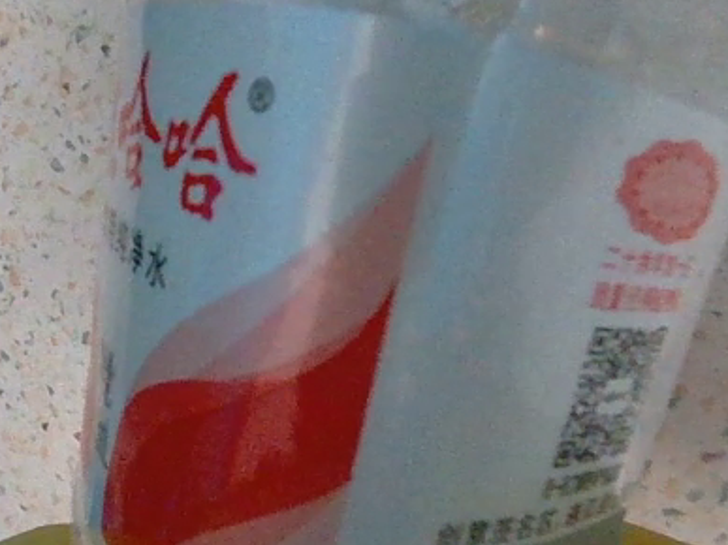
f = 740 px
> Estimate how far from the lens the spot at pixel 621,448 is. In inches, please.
2.7 inches.
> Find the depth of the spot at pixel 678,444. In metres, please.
0.107 metres.
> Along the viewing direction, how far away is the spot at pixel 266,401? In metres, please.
0.059 metres.
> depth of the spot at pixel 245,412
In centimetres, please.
6.0 centimetres.
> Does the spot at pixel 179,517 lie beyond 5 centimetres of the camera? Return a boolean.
True
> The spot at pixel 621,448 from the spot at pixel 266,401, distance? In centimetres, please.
3.4 centimetres.
